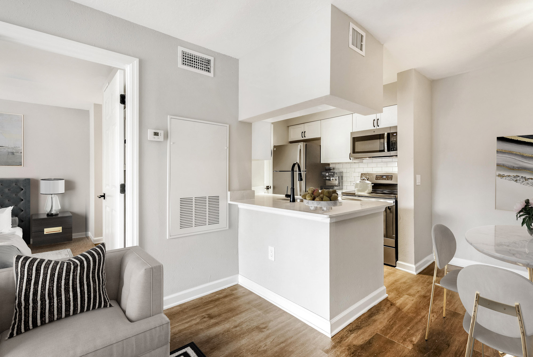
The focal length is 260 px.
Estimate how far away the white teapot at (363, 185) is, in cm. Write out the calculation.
Endpoints: (354, 184), (372, 184)
Real span ≈ 26.2 cm
Span in pixels = 372 − 354 = 18 px
Distance from the camera = focal length × real span / span in pixels = 260 × 26.2 / 18 = 378.4 cm
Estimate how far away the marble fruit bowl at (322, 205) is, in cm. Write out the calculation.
Endpoints: (303, 202), (341, 203)
Real span ≈ 30.7 cm
Span in pixels = √((341 − 303)² + (203 − 202)²) = 38 px
Distance from the camera = focal length × real span / span in pixels = 260 × 30.7 / 38 = 210.1 cm
